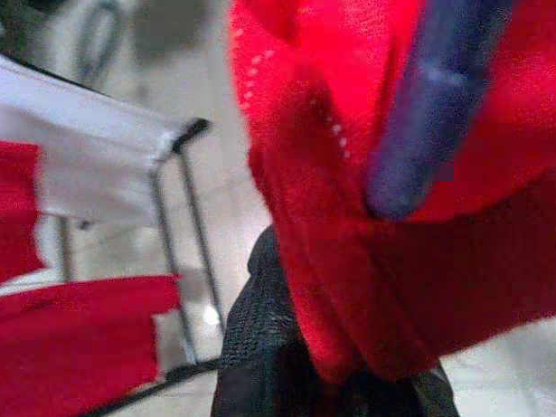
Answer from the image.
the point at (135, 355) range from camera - 818 mm.
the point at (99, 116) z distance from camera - 869 mm.
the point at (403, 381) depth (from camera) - 53 mm.
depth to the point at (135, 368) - 817 mm.
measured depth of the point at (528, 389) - 606 mm.
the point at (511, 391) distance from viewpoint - 618 mm.
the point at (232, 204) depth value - 936 mm.
